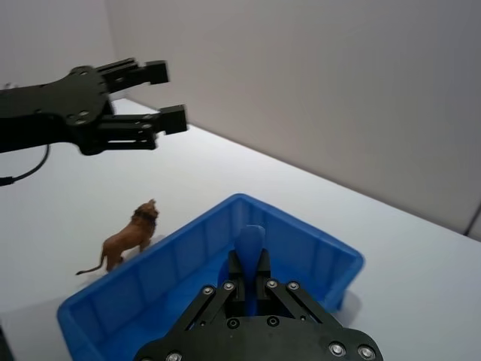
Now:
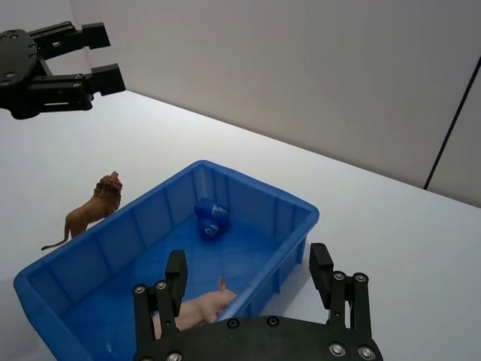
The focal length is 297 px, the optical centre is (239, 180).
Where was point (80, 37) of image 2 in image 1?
[142, 74]
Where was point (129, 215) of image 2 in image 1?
[169, 246]
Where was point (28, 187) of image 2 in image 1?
[64, 206]
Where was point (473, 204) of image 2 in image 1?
out of view
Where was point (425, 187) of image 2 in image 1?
[466, 233]
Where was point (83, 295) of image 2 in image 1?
[117, 326]
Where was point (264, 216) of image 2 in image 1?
[303, 256]
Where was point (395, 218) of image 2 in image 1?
[439, 267]
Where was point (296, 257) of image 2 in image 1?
[337, 304]
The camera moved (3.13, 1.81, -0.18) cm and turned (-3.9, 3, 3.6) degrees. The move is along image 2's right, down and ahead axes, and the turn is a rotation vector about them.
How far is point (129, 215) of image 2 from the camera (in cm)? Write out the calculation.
In image 1: (169, 246)
Lens distortion: small
Corrected for the turn = (169, 246) rotated by (3.9, -3, -3.6) degrees = (157, 231)
Disparity in x = 157 − 129 = 28 px
Pixels from centre = 157 − 239 = -82 px
Depth = (focal length × move right − pixels from centre × move ahead) / disparity = (297 × 3.13 − (-82) × (-0.18)) / 28 = (929.61 − 14.76) / 28 = 914.85 / 28 = 32.7 cm
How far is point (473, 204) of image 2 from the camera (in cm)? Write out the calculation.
In image 1: out of view, so can't triangulate
Depth ≈ 42.4 cm
